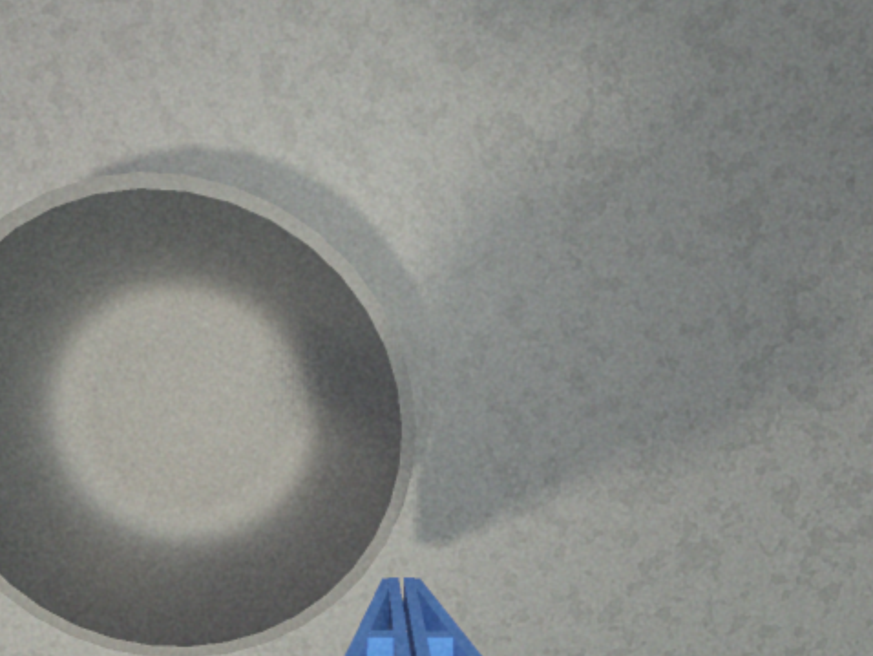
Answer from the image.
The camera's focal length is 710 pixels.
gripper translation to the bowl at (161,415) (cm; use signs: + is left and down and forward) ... (5.6, -3.8, 2.8)
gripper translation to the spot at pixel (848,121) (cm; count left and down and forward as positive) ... (-10.2, -10.4, 3.3)
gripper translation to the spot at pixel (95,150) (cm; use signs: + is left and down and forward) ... (6.7, -9.7, 2.9)
